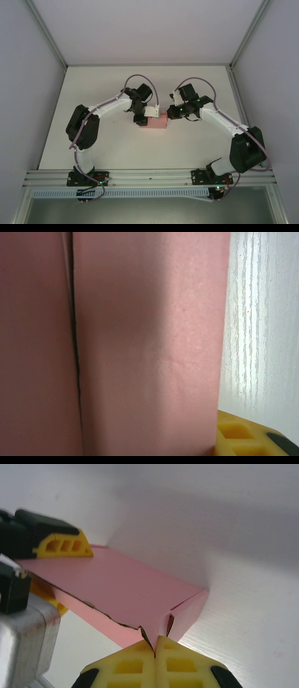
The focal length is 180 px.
tool tip to the box at (117, 584)	5.2 centimeters
